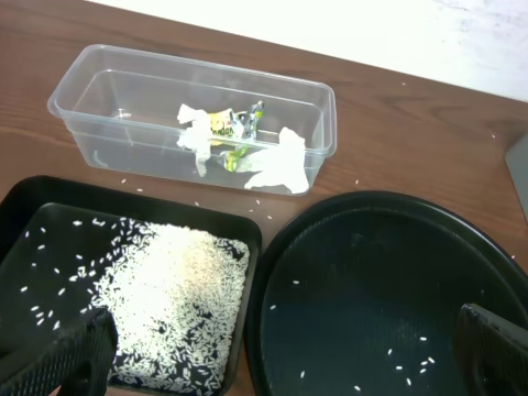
[request] find the forward offset of the white tissue @ (278, 161) from the fingertips along the approach axis
[reply] 0.334 m
[request] find the forward offset of the shallow black rectangular tray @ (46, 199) from the fingertips along the approach axis
[reply] 0.295 m
[request] What lateral offset separates the shallow black rectangular tray from the gripper's fingertips?
[reply] 0.274 m to the left
[request] Is the arm lined up on the white tissue @ (278, 161), give or take 0.045 m? Return a boolean.
[reply] False
